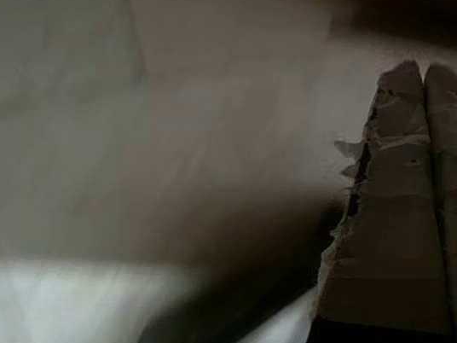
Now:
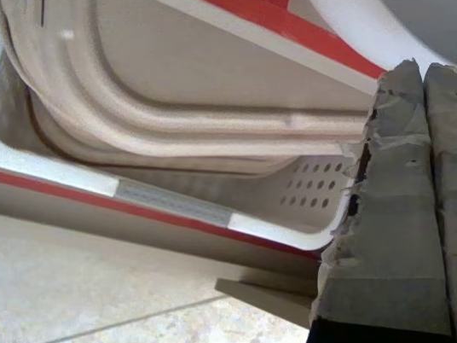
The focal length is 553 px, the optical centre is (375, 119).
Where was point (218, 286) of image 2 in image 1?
[331, 28]
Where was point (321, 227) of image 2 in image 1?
out of view
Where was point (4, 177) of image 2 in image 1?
out of view
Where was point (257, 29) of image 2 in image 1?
out of view
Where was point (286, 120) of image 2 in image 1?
out of view
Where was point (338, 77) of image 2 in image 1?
out of view
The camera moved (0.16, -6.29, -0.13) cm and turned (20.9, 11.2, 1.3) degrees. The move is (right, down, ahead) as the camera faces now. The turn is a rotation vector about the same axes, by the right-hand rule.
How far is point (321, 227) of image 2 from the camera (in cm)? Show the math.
Same point in image 1: out of view, so can't triangulate
Depth by eye: about 43.2 cm
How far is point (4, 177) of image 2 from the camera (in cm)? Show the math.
Same point in image 1: out of view, so can't triangulate
Depth by eye: about 47.4 cm
